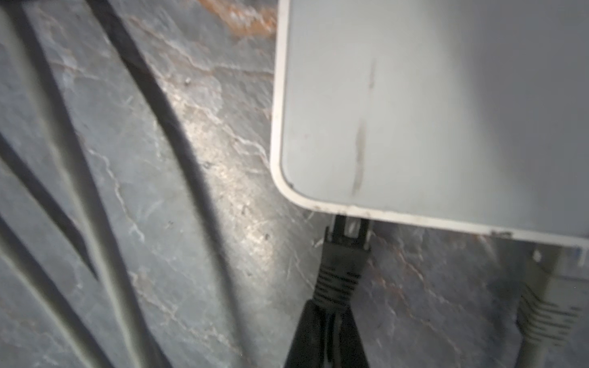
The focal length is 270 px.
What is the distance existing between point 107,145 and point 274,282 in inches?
2.83

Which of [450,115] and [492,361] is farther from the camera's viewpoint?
[492,361]

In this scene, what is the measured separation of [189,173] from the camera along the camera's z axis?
0.314ft

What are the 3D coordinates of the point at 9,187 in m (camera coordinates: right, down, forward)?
(-0.103, 0.000, 0.111)

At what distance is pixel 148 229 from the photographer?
0.105 meters

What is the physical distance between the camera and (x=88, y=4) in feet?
0.281

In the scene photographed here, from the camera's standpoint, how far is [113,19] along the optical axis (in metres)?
0.086

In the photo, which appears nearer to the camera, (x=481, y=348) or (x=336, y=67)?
(x=336, y=67)

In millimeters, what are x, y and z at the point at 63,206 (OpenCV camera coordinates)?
(-83, 7, 109)

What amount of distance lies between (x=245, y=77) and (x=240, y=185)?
3.3 centimetres

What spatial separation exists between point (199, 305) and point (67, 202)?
5.9 centimetres

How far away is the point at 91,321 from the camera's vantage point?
0.403ft

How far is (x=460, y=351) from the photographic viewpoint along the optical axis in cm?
9.6

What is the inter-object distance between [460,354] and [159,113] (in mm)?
129

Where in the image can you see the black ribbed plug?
[340,258]

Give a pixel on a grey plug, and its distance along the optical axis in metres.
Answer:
(552,300), 0.070 metres

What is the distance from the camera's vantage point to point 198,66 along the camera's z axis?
0.278 feet

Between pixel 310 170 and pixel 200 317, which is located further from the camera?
pixel 200 317

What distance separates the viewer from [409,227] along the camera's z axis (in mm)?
86
